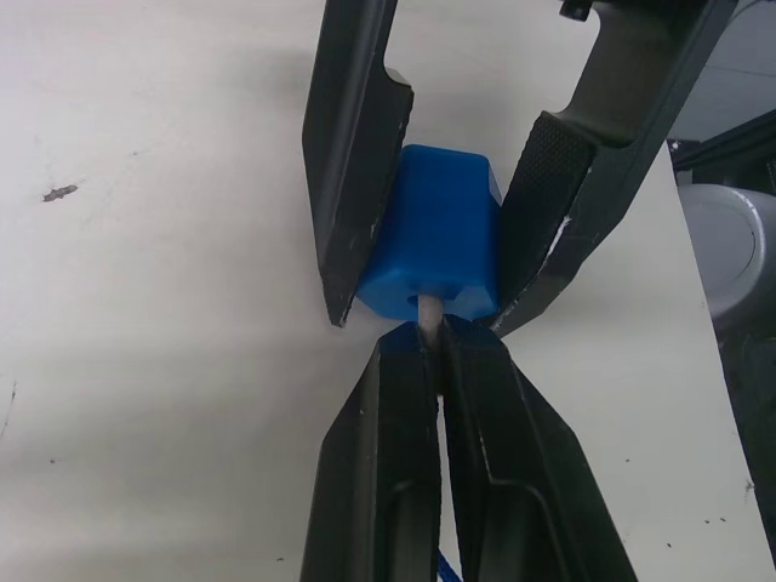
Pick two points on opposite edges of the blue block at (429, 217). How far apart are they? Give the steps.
Real size ≈ 2.9 cm
Edges: (427, 293), (431, 146)
Size in pixels = √((431 - 427)² + (293 - 146)²) = 147 px
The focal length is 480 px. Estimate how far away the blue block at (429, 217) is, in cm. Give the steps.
Depth = focal length × real size / size in pixels = 480 × 2.9 / 147 = 9.5 cm
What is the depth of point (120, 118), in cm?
11.7
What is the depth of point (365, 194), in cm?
7.5
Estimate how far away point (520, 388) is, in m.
0.07
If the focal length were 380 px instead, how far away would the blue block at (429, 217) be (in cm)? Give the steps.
Depth = focal length × real size / size in pixels = 380 × 2.9 / 147 = 7.5 cm
